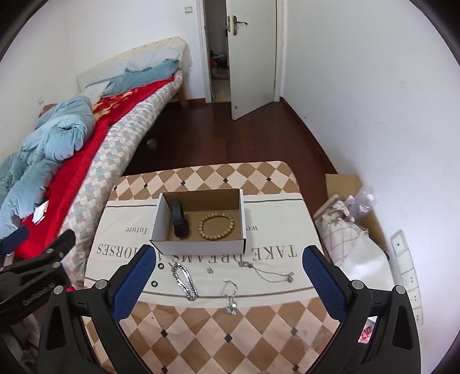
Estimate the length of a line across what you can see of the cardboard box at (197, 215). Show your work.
Real size ~ 13.7 cm
Edges: (197, 190), (199, 255)
Apparent size = sqrt((199 - 197)**2 + (255 - 190)**2) = 65 px
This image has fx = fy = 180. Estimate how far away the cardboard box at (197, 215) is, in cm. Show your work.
Depth = focal length * real size / apparent size = 180 * 13.7 / 65 = 37.9 cm
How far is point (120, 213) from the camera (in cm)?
43.0
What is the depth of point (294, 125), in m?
1.59
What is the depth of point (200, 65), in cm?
162.7
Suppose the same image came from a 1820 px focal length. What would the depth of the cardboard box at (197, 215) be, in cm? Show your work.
Depth = focal length * real size / apparent size = 1820 * 13.7 / 65 = 383.6 cm
